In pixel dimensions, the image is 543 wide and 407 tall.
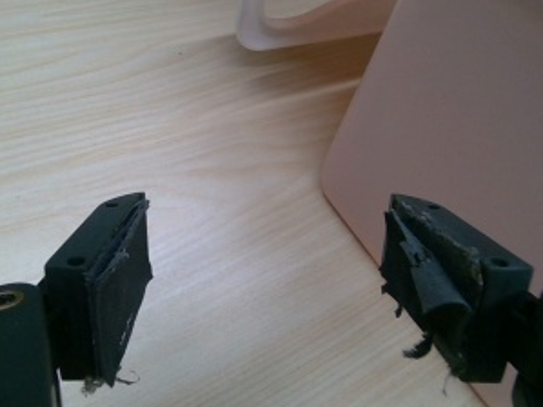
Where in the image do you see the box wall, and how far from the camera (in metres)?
(474, 120), 0.130 metres

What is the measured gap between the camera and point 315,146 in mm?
237

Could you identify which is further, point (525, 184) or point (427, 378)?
point (427, 378)

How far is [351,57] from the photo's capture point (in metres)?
0.31

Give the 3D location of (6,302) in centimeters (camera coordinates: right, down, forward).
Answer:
(-4.5, 1.7, 6.3)

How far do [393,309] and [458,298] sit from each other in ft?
0.38

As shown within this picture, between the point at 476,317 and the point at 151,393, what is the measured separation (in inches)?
4.50

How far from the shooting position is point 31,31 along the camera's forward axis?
242mm

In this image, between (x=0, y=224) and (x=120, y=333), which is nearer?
(x=120, y=333)

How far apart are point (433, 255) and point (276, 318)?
0.315 ft

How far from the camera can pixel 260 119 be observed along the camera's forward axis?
241mm

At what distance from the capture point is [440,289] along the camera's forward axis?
0.08m

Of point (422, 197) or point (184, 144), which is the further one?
point (184, 144)

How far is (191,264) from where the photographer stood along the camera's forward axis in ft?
0.56

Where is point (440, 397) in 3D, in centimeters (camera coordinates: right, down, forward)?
(6.7, 7.8, 16.5)

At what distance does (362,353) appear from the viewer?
168 millimetres

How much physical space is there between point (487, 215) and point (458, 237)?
6.7 centimetres

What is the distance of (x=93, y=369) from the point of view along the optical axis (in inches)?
2.65
